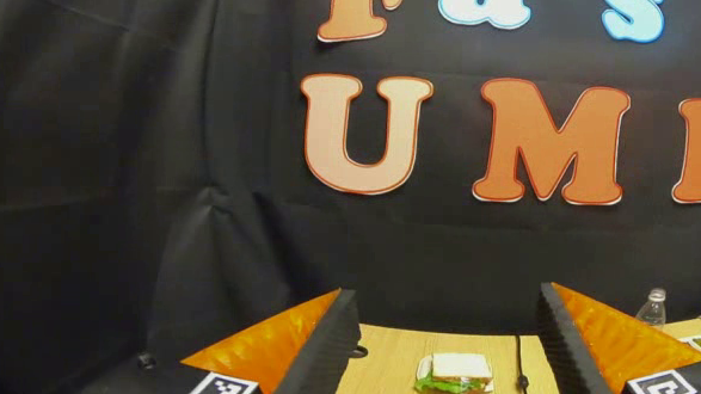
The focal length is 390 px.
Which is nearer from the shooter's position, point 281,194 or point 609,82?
point 609,82

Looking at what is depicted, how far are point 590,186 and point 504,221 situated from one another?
200 mm

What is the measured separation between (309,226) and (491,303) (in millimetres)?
451

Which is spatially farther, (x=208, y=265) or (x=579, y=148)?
(x=208, y=265)

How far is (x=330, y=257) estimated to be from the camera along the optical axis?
879mm

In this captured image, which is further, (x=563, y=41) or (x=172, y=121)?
(x=172, y=121)

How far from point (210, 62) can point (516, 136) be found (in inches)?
32.02

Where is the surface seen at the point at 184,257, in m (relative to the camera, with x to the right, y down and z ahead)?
(-0.438, 0.194, 0.929)

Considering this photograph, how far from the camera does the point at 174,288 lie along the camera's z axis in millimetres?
899

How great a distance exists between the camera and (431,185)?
776 millimetres

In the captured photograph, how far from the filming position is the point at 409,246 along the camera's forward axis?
2.657 ft

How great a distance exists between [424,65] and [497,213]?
39.6 cm

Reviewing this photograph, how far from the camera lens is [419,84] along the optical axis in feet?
2.53

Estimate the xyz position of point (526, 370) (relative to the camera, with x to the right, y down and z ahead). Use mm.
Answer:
(303, 402, 617)

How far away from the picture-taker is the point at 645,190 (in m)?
0.64

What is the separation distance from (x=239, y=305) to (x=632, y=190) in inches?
41.75

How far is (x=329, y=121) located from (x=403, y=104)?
177mm

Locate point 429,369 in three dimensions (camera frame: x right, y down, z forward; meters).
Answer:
(0.125, 0.380, 0.654)

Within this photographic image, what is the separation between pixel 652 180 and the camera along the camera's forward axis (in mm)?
631

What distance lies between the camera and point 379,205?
81.7 centimetres

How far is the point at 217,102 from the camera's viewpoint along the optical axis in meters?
0.95
